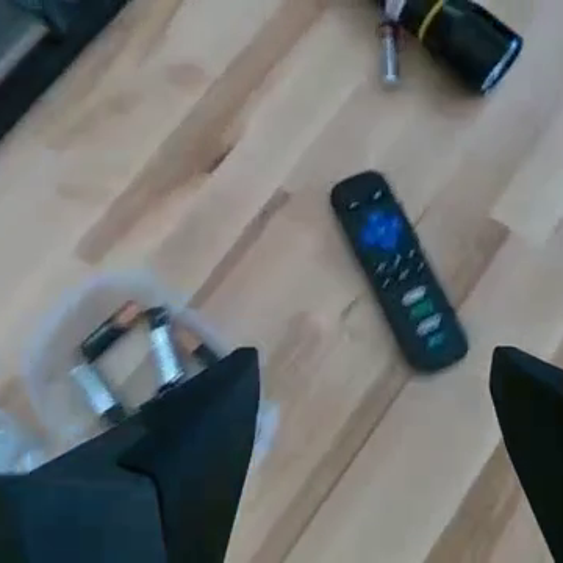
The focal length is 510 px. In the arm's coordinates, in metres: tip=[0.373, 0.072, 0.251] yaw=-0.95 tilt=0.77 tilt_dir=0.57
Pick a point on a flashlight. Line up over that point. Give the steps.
Flashlight: at (463, 41)
Spot straight below the gripper: (334, 462)
Gap right in the image ≈ 0.085 m
Gap up in the image ≈ 0.262 m
Image right, in the arm's axes = (cos(yaw), sin(yaw)) = (cos(-0.95), sin(-0.95)) = (0.582, -0.813)
Image up, in the arm's axes = (-sin(yaw), cos(yaw)) = (0.813, 0.582)
Move = gap right × image right + gap up × image up = 0.085 × (0.582, -0.813) + 0.262 × (0.813, 0.582) = (0.262, 0.083) m
Goal = tip + move = (0.373, 0.072) + (0.262, 0.083) = (0.635, 0.155) m
Length of the move = √(0.262² + 0.083²) = 0.275 m
Lined up before moving (within 0.02 m)? 0.275 ≥ 0.02, so no
